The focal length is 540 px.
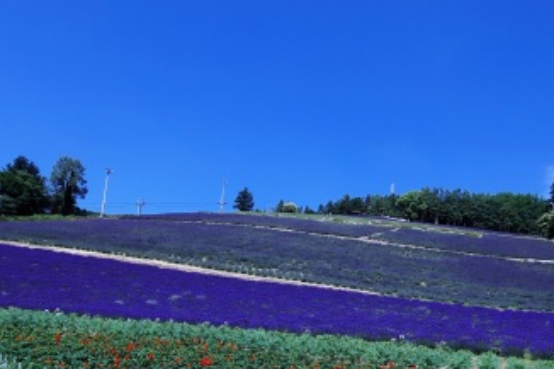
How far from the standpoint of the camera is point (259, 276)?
33496mm

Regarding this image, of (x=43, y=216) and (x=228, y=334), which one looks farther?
(x=43, y=216)

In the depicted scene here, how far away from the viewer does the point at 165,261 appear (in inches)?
1439

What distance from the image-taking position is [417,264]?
140 ft

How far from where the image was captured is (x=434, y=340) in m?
17.5

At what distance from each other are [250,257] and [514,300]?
17.8 m

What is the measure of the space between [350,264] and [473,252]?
870 inches

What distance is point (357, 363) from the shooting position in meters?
12.2

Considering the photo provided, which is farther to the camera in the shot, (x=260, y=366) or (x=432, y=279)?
(x=432, y=279)

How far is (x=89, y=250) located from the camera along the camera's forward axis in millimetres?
38338

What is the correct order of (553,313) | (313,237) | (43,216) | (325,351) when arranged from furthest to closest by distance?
(43,216) → (313,237) → (553,313) → (325,351)

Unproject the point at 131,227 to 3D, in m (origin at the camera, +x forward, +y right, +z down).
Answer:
(52.38, -14.06, 4.18)

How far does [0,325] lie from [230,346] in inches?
263

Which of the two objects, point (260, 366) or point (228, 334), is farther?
point (228, 334)

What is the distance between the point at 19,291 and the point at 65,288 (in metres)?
1.90

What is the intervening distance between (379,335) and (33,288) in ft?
51.6

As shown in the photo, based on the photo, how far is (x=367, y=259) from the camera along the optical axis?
4286 centimetres

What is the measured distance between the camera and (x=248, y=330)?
1804 centimetres

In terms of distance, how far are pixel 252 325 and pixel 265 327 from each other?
53 centimetres

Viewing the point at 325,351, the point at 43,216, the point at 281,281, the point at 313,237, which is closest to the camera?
the point at 325,351

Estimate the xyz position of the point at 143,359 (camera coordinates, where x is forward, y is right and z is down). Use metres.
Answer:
(11.55, -2.83, 3.74)

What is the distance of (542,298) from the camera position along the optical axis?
31.0m

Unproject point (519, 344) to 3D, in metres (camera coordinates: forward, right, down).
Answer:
(17.19, 7.79, 5.15)
